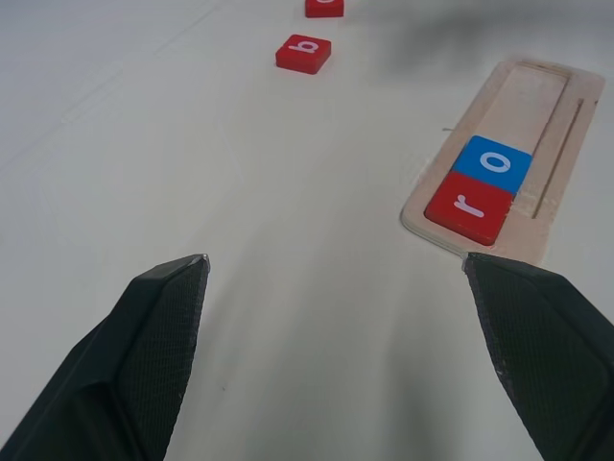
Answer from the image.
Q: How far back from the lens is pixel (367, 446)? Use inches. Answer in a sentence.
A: I'd say 5 inches.
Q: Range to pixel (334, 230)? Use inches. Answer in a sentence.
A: It's roughly 7 inches from the lens.
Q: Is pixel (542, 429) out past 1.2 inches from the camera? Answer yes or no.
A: yes
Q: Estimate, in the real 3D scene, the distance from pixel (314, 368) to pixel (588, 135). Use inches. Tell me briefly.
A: Looks like 7 inches.
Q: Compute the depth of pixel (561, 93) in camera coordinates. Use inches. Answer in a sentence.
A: Pixel (561, 93) sits about 8 inches away.
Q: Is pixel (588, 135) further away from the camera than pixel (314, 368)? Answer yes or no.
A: yes
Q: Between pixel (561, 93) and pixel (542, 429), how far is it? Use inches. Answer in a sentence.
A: My estimate is 8 inches.
